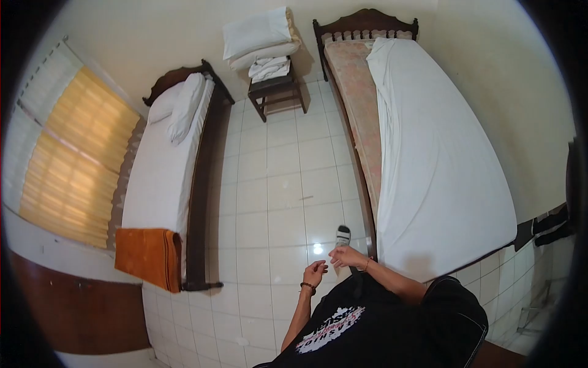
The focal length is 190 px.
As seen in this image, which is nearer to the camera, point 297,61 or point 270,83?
point 270,83

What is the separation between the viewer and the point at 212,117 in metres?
1.66

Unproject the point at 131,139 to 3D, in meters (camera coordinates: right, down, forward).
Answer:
(-2.131, -0.612, 1.760)

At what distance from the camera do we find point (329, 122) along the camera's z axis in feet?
5.58

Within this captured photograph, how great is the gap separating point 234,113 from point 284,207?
1376 millimetres

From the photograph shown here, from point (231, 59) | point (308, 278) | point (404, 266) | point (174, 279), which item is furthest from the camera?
point (231, 59)

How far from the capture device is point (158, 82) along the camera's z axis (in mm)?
1556

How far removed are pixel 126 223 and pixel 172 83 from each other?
5.228ft

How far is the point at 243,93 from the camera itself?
2.07 m

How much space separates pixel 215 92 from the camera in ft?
5.76

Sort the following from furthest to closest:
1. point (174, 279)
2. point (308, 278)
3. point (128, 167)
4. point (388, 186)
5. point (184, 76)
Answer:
point (128, 167)
point (184, 76)
point (174, 279)
point (388, 186)
point (308, 278)

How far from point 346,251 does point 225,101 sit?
2.06m

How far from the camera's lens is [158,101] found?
5.412 feet

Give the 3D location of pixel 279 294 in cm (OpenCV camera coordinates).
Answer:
(-10.1, 84.5, 130.8)

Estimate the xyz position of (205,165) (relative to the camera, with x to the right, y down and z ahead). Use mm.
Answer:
(-741, -171, 1492)

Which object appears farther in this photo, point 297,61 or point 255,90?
point 297,61

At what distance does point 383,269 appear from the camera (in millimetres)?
452

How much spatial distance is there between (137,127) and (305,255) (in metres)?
2.59

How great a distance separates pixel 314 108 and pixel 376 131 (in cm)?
100.9

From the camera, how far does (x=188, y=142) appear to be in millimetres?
1376

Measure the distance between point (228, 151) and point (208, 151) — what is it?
1.017ft

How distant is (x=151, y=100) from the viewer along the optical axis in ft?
5.71

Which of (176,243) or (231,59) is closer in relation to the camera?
(176,243)
